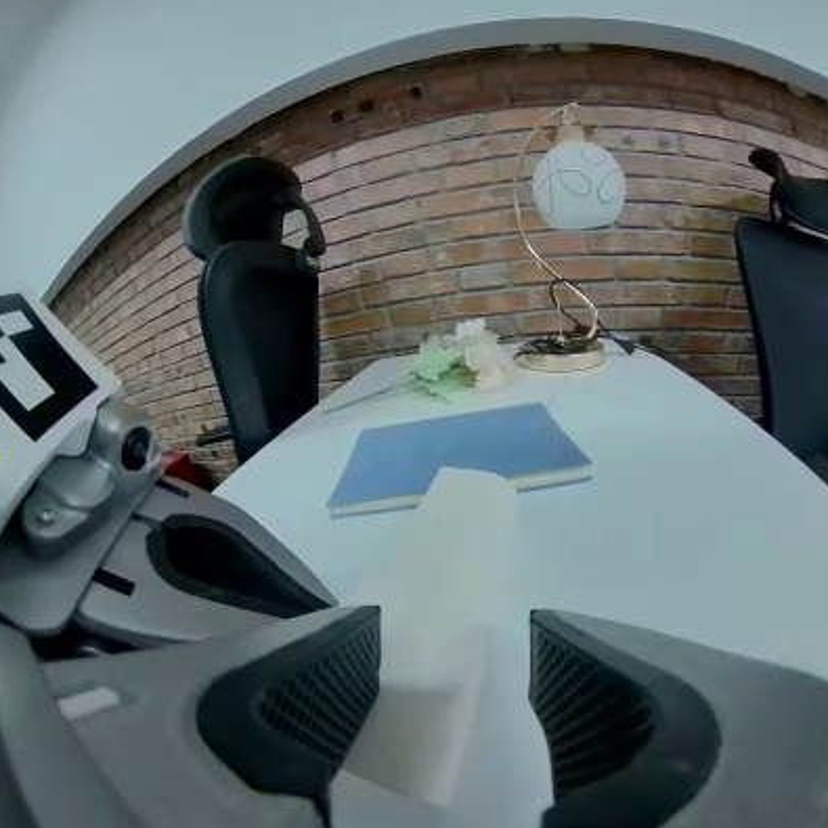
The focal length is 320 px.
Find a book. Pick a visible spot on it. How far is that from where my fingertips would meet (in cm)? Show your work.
Where the fingertips would meet: at (437, 606), depth ≈ 10.7 cm
Book: at (516, 445), depth ≈ 27.8 cm
Forward = object depth - fingertip depth = 27.8 - 10.7 = 17.1 cm
Right of the fingertips ≈ 6.0 cm
Down from the fingertips ≈ -6.3 cm
Straight-line distance = sqrt(forward^2 + right^2 + down^2) = sqrt(17.1^2 + 6.0^2 + (-6.3)^2) = 19.2 cm
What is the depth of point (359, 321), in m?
0.764
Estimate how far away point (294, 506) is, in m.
0.262
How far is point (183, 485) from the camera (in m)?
0.128
